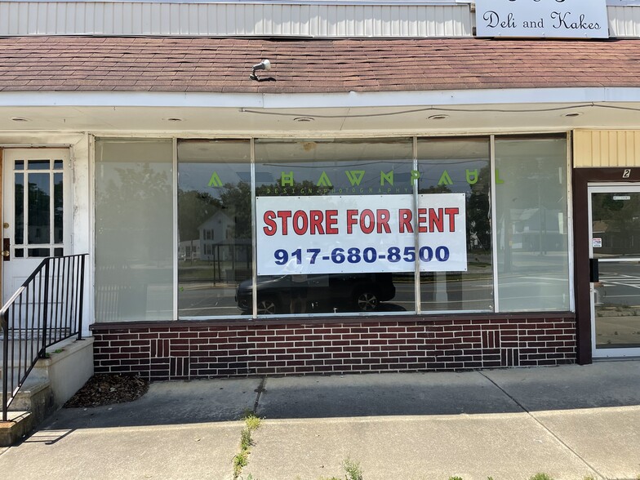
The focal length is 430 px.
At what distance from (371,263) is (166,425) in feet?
9.46

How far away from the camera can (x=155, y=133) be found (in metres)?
5.30

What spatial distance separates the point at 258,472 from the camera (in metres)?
3.27

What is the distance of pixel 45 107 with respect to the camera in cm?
420

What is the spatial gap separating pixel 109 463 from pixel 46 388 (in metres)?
1.35

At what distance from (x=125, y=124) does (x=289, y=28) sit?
96.5 inches

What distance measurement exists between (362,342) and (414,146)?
2538mm

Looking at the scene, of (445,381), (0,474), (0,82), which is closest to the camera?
(0,474)

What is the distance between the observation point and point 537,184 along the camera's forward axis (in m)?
5.54

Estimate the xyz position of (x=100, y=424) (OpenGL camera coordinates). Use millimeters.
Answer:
(-2089, -1748, -4094)

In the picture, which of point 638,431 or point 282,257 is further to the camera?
point 282,257

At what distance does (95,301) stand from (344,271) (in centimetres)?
306

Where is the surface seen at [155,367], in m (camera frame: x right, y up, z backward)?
(-1.98, -1.53, -5.18)

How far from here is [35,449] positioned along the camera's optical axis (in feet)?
11.9

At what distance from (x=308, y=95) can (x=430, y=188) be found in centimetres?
208

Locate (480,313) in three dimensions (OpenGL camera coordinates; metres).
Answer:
(2.02, -0.92, -5.44)

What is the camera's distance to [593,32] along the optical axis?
18.7ft

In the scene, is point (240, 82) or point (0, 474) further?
point (240, 82)

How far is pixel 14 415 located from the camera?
3883mm

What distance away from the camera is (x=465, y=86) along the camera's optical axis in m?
4.30

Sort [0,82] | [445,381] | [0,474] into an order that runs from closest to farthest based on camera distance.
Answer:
[0,474]
[0,82]
[445,381]

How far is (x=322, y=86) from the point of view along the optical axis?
14.3 ft

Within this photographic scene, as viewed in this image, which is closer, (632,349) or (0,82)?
(0,82)
